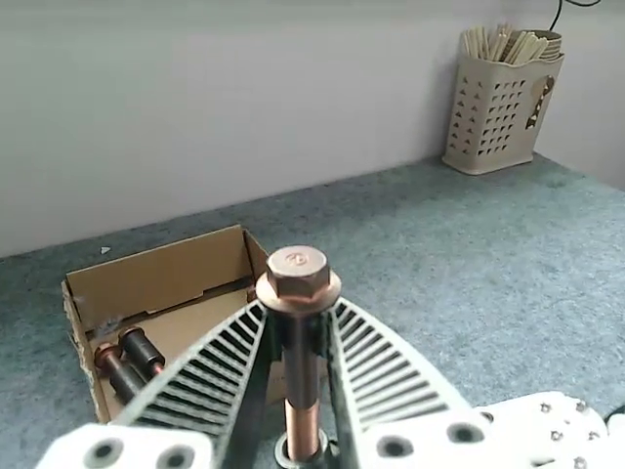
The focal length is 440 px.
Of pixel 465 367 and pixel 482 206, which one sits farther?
pixel 482 206

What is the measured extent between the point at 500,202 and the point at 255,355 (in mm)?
551

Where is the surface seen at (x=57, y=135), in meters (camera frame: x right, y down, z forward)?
(-0.239, -0.093, 0.414)

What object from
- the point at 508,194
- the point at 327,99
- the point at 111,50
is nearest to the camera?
the point at 111,50

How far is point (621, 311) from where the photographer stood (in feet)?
1.36

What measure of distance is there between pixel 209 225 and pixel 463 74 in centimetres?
39.5

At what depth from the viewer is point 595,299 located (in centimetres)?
42.6

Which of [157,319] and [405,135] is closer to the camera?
[157,319]

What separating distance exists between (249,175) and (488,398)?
35.4cm

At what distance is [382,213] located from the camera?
544mm

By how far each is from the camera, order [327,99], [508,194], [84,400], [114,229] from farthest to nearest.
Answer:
[508,194] → [327,99] → [114,229] → [84,400]

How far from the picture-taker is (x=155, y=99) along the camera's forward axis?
44.2 cm

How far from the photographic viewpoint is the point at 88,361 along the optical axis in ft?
0.95

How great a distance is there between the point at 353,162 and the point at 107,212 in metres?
0.32

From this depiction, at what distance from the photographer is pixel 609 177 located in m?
0.98

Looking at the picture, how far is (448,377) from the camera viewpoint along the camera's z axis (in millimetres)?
339

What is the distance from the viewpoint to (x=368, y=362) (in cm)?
9.6

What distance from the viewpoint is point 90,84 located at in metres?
0.41

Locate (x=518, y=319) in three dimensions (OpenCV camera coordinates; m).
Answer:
(0.185, 0.076, 0.399)

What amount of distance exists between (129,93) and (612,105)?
0.86 metres

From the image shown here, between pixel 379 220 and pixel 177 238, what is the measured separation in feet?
0.77

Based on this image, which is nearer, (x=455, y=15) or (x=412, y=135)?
(x=455, y=15)

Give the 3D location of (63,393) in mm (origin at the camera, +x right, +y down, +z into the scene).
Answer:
(-176, 113, 313)
